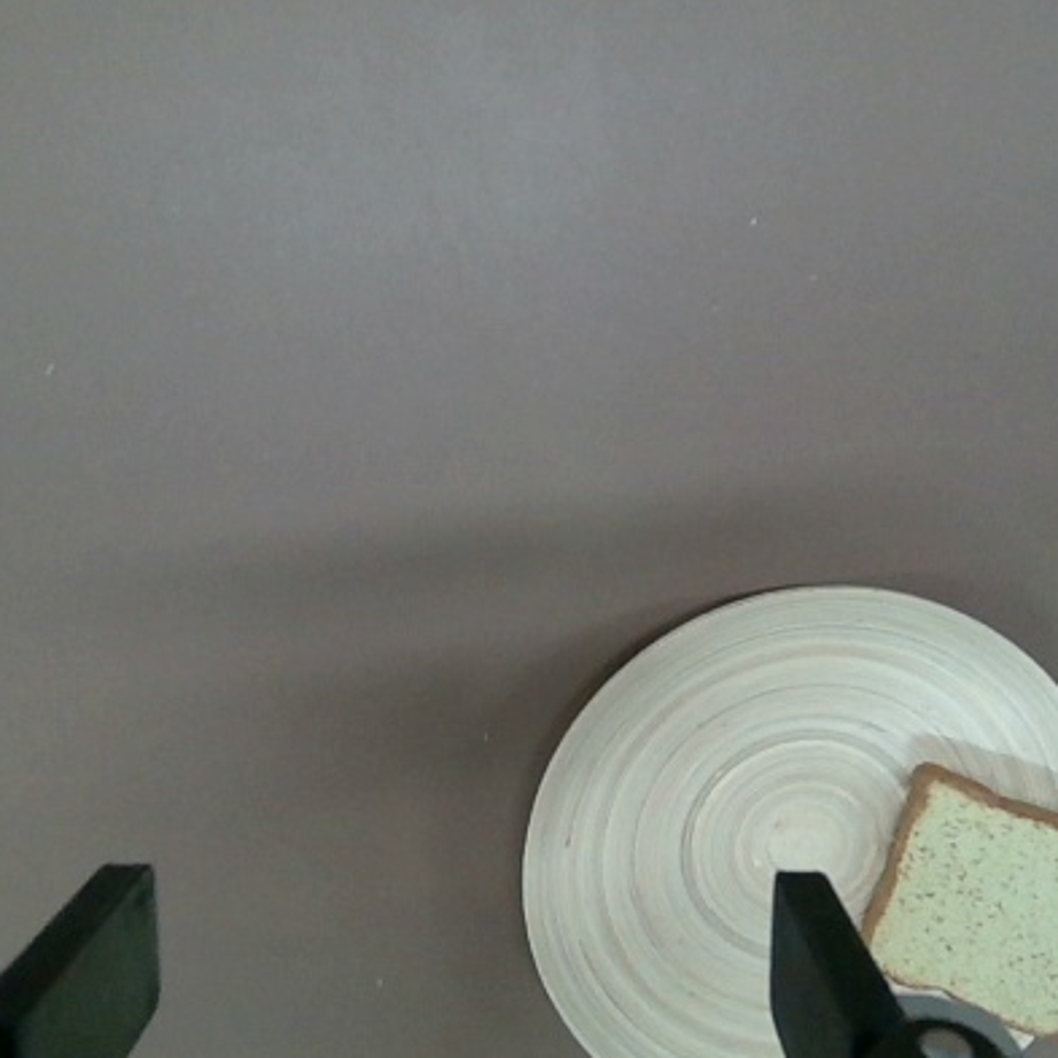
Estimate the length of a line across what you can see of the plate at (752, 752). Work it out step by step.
Physical span ≈ 29.4 cm
Edge pixels: (563, 1015), (998, 633)
Apparent span = sqrt((998 - 563)^2 + (1015 - 633)^2) = 579 px
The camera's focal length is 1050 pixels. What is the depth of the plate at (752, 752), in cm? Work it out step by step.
Distance from the camera = focal length * physical span / apparent span = 1050 * 29.4 / 579 = 53.3 cm
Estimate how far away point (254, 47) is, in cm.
47.1
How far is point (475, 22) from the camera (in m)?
0.474
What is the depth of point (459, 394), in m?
0.505
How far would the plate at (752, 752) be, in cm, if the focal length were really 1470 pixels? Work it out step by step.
Distance from the camera = focal length * physical span / apparent span = 1470 * 29.4 / 579 = 74.6 cm
